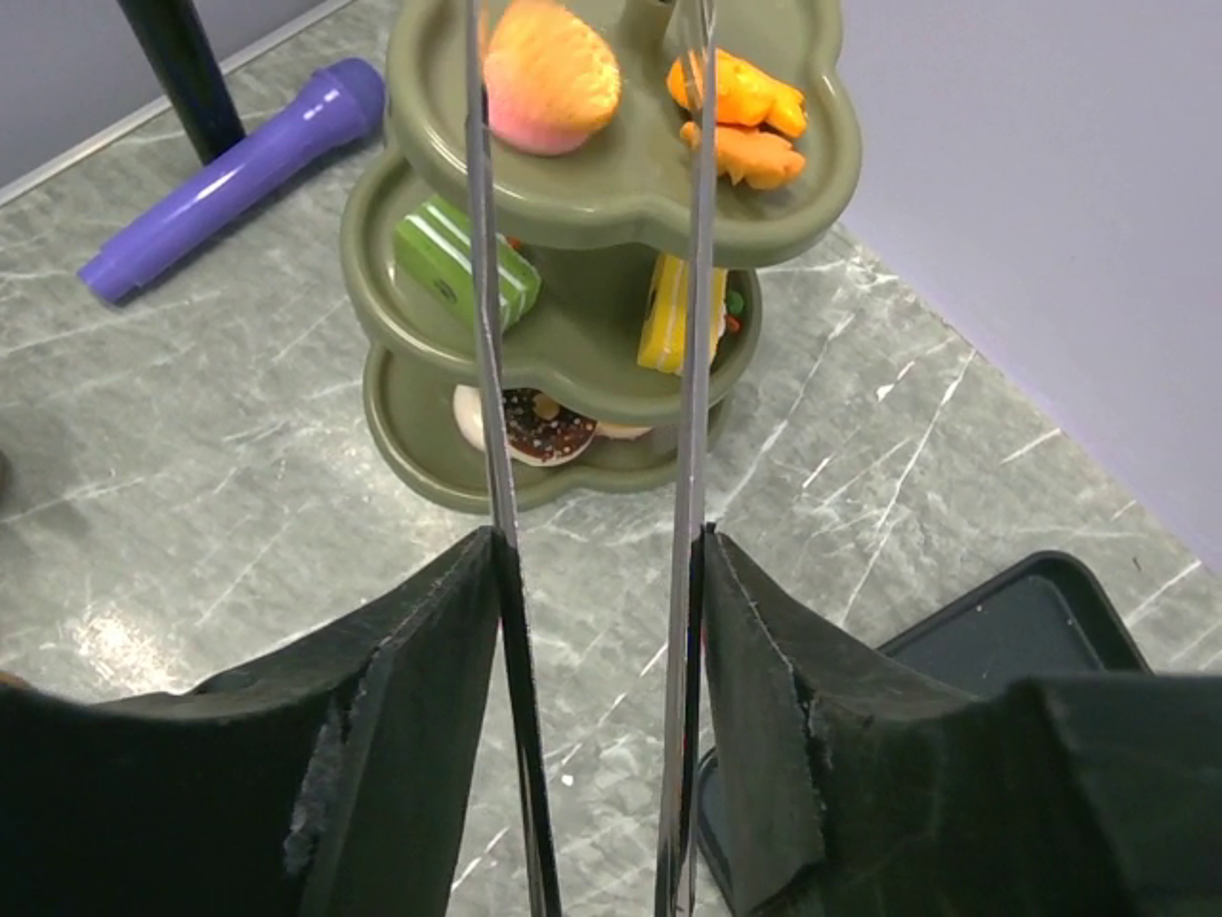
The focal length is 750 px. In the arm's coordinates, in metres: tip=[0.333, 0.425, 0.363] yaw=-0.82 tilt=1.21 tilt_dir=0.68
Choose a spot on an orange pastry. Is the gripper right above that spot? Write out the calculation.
Orange pastry: at (548, 67)
Going straight down, the gripper lands at: (521, 659)
Gap right in the image ≈ -0.013 m (measured in the arm's xy plane; from this camera angle, the point appears right of the landing spot)
Gap up in the image ≈ 0.177 m
Image right, in the arm's axes = (cos(yaw), sin(yaw)) = (cos(-0.82), sin(-0.82)) = (0.682, -0.731)
Image up, in the arm's axes = (-sin(yaw), cos(yaw)) = (0.731, 0.682)
Move = gap right × image right + gap up × image up = -0.013 × (0.682, -0.731) + 0.177 × (0.731, 0.682) = (0.121, 0.130) m
Target = tip + move = (0.333, 0.425) + (0.121, 0.130) = (0.454, 0.555) m
Length of the move = √(0.121² + 0.130²) = 0.178 m
Lined up (within 0.02 m)? 0.178 ≥ 0.02, so no
